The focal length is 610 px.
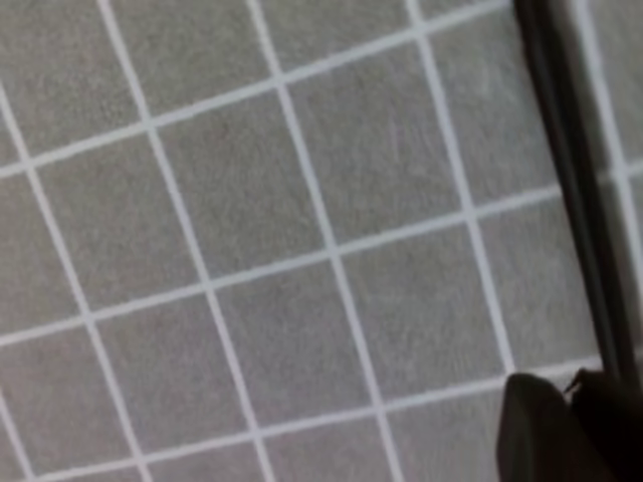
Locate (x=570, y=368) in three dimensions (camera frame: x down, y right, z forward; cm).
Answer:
(3.1, 7.4, 17.7)

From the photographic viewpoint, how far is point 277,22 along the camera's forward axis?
167 mm

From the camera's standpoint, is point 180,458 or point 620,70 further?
point 180,458

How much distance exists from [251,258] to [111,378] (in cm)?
6.1

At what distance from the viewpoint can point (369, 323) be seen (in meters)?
0.181

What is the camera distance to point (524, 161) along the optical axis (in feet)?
0.548

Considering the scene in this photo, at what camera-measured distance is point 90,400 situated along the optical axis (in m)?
0.198

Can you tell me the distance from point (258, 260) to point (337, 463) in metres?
0.068

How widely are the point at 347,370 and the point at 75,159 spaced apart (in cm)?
10.2

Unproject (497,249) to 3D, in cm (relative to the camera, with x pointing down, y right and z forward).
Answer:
(-0.3, 5.3, 17.2)

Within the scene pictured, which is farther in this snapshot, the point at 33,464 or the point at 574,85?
the point at 33,464

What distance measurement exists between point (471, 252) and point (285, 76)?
0.072 metres

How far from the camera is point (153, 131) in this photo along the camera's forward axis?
17.7 centimetres

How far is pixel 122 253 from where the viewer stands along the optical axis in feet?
0.609

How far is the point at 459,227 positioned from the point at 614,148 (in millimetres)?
45

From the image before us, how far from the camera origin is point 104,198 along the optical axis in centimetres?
18.3

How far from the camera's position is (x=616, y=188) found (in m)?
0.166

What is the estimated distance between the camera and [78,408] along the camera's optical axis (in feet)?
0.652

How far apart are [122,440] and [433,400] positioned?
10.0cm

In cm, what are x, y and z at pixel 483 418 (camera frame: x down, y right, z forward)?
(4.7, 5.1, 18.2)
